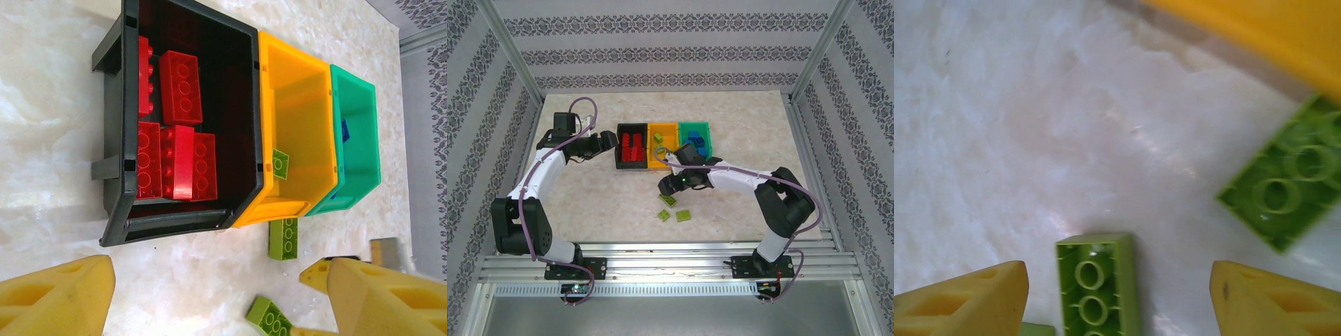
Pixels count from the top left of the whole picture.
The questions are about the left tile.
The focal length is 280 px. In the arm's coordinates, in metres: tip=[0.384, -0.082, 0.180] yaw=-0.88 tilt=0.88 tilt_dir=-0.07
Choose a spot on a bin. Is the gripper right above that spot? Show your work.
Bin: at (304, 119)
Going straight down, the gripper lands at: (103, 237)
Gap right in the picture ≈ 0.222 m
Gap up in the picture ≈ 0.129 m
Picture right, in the arm's axes = (cos(yaw), sin(yaw)) = (cos(-0.88), sin(-0.88)) = (0.637, -0.771)
Picture up, in the arm's axes = (-sin(yaw), cos(yaw)) = (0.771, 0.637)
Move = gap right × picture right + gap up × picture up = 0.222 × (0.637, -0.771) + 0.129 × (0.771, 0.637) = (0.241, -0.089) m
Goal = tip + move = (0.384, -0.082) + (0.241, -0.089) = (0.625, -0.171) m
Length of the move = √(0.241² + (-0.089)²) = 0.257 m
Lined up (within 0.02 m)? 0.257 ≥ 0.02, so no
